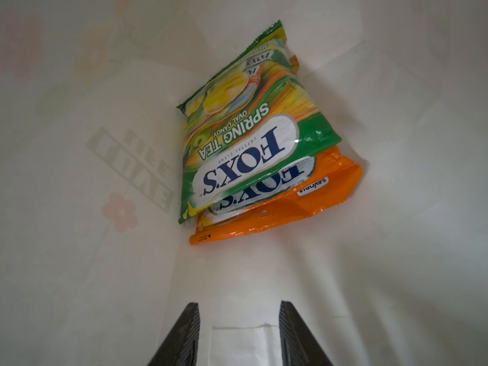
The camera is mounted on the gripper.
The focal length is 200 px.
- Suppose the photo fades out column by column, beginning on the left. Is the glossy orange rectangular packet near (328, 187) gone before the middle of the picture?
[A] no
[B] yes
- [A]
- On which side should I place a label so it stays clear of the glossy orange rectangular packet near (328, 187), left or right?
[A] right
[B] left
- [B]
